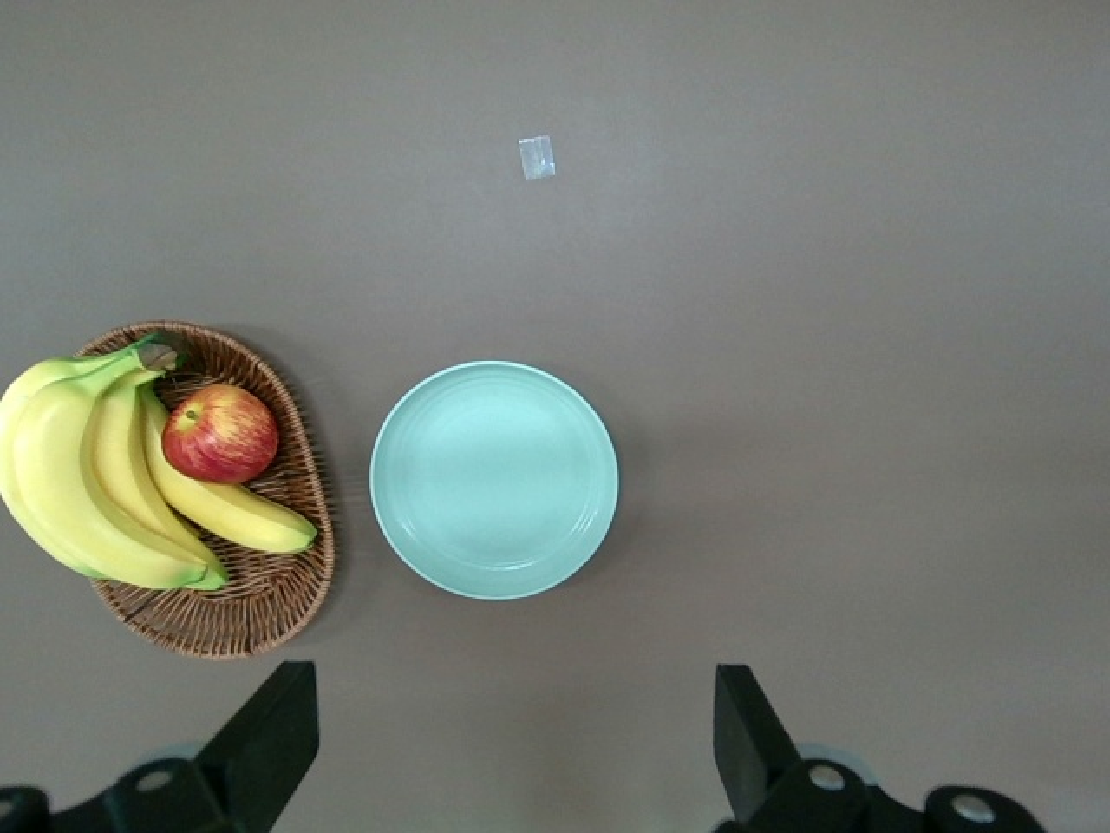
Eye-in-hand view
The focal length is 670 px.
Question: Write the position of the red-yellow apple relative to the camera as x, y, z, in mm, using the axes x right, y up, z forward.
Answer: (-242, -6, 477)

